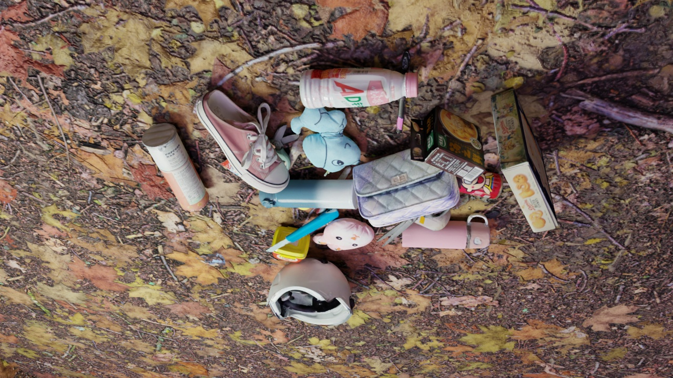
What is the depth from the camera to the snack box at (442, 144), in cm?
87.1
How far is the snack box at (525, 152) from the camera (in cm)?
83.6
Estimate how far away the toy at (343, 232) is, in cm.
119.4
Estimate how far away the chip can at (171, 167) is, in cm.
104.8
